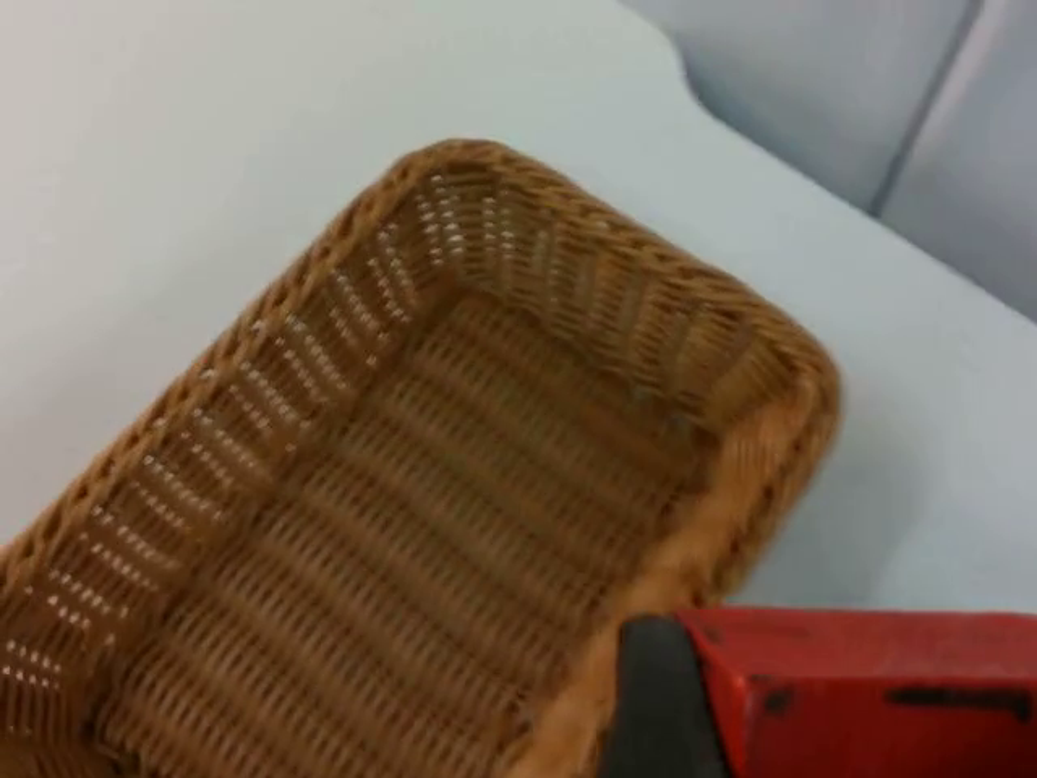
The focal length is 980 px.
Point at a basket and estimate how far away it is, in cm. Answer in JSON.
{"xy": [503, 428], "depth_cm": 39.8}
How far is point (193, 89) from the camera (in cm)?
48.8
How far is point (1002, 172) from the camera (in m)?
0.424
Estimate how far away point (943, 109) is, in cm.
42.1
